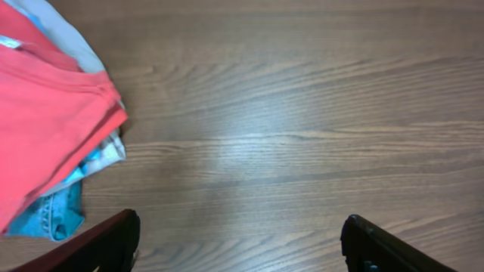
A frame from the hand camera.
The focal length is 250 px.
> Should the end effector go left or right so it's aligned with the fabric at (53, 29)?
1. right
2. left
2. left
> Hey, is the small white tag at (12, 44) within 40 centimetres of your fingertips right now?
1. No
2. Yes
2. Yes
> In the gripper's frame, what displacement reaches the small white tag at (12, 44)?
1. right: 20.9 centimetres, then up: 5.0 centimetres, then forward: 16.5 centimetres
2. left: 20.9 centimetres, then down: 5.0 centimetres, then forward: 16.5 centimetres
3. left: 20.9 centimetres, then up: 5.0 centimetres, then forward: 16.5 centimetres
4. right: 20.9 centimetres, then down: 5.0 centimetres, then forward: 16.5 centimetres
3. left: 20.9 centimetres, then up: 5.0 centimetres, then forward: 16.5 centimetres
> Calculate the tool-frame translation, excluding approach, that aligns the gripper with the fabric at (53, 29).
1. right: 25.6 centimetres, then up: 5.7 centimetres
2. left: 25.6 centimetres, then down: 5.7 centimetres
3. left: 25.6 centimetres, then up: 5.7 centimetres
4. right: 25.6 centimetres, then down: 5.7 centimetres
3. left: 25.6 centimetres, then up: 5.7 centimetres
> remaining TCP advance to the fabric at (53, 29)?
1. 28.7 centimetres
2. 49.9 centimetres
1. 28.7 centimetres
